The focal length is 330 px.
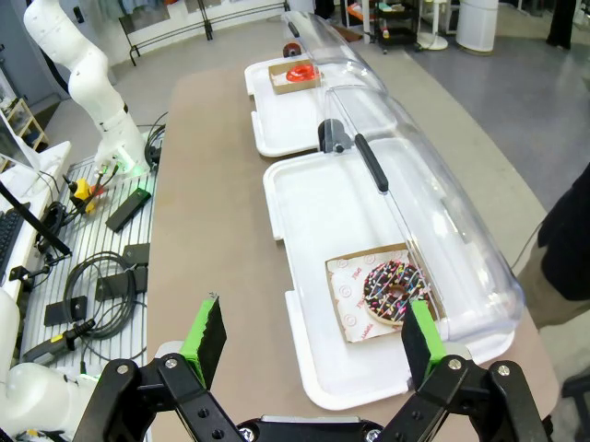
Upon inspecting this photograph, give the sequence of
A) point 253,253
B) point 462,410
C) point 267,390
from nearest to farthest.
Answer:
1. point 462,410
2. point 267,390
3. point 253,253

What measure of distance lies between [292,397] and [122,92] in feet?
10.061

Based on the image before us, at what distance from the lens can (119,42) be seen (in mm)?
2818

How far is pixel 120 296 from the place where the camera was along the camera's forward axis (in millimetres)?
700

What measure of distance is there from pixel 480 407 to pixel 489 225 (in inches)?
67.59

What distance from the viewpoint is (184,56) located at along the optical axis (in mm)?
2816

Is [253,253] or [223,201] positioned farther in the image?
[223,201]

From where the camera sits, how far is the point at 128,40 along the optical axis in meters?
2.836

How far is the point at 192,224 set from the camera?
61.9 cm

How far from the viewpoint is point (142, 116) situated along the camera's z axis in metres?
2.253

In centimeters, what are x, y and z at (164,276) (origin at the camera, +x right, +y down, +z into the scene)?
(-23.1, 8.6, 55.5)

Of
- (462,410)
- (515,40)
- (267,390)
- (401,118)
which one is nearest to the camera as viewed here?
(462,410)

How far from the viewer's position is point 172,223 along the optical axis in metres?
0.630

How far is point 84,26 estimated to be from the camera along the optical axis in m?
2.306

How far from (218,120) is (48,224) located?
0.638 m

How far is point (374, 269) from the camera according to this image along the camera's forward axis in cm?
47.4

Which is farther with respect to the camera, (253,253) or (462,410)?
(253,253)

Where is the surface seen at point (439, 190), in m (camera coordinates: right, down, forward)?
(0.167, -0.044, 0.366)

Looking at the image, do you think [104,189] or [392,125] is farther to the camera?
[104,189]

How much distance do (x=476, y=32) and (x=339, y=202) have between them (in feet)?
10.069

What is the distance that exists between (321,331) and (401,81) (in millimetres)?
2441

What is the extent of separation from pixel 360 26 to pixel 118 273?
10.456 ft

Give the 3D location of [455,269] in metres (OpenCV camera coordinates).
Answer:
(0.155, 0.041, 0.301)
